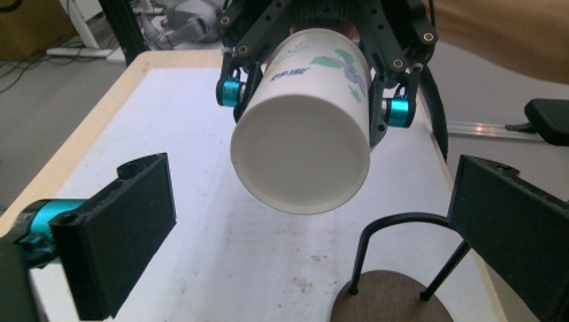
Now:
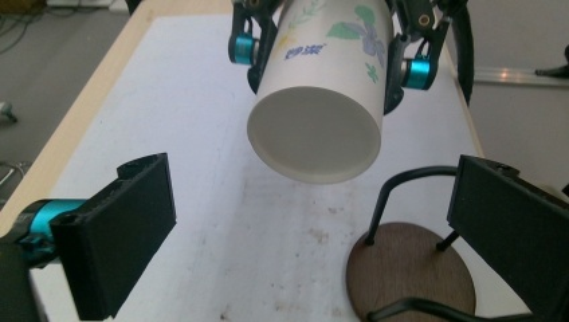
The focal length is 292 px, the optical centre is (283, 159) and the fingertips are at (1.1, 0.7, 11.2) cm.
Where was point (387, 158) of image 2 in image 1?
[368, 204]
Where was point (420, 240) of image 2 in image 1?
[404, 289]
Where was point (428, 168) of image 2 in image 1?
[409, 214]
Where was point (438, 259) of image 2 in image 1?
[422, 309]
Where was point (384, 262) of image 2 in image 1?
[368, 312]
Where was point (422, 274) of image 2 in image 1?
out of view
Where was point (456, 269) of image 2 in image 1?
[441, 320]
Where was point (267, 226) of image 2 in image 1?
[250, 274]
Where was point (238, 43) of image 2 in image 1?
[225, 86]
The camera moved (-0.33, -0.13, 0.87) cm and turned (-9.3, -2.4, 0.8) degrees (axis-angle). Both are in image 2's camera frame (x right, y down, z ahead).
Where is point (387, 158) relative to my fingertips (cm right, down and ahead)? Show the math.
Match in image 1: (368, 204)
Lens distortion: small
With the camera's turn undone = (368, 204) rotated by (9.3, 2.4, -0.8) degrees = (381, 155)
Parallax in x = 381 − 387 = -6 px, too small to triangulate
Estimated depth ≈ 33.6 cm
Right of the camera = (x − centre x) × depth ÷ focal length = (387 − 283) × 33.6 ÷ 292 = 12.0 cm
Down from the camera = (y − centre y) × depth ÷ focal length = (158 − 159) × 33.6 ÷ 292 = -0.1 cm
From the fingertips = (right, down, depth) − fingertips = (12.0, -0.1, 33.6) − (1.1, 0.7, 11.2) = (10.9, -0.8, 22.4) cm
Between the fingers? no
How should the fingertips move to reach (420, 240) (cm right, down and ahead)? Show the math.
Match in image 1: (404, 289)
Lens distortion: small
With the camera's turn undone = (404, 289) rotated by (9.3, 2.4, -0.8) degrees = (413, 236)
Parallax in x = 413 − 420 = -7 px, too small to triangulate
Estimated depth ≈ 26.8 cm
Right of the camera = (x − centre x) × depth ÷ focal length = (420 − 283) × 26.8 ÷ 292 = 12.6 cm
Down from the camera = (y − centre y) × depth ÷ focal length = (240 − 159) × 26.8 ÷ 292 = 7.4 cm
From the fingertips = (right, down, depth) − fingertips = (12.6, 7.4, 26.8) − (1.1, 0.7, 11.2) = (11.5, 6.7, 15.6) cm
Between the fingers? no
